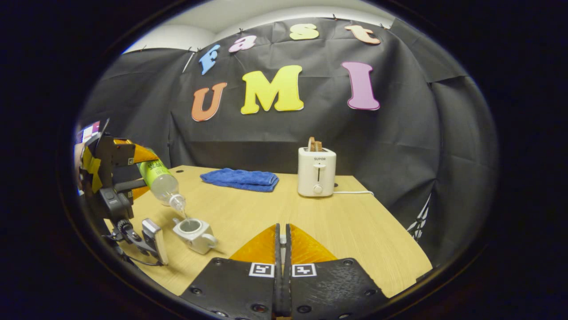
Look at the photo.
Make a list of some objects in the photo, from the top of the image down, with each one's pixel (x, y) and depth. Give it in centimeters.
yellow letter: [284, 83], 63.2 cm
purple letter: [362, 98], 50.7 cm
orange letter: [198, 114], 81.7 cm
white toaster: [316, 171], 44.3 cm
blue towel: [255, 181], 56.0 cm
white mug: [197, 234], 17.1 cm

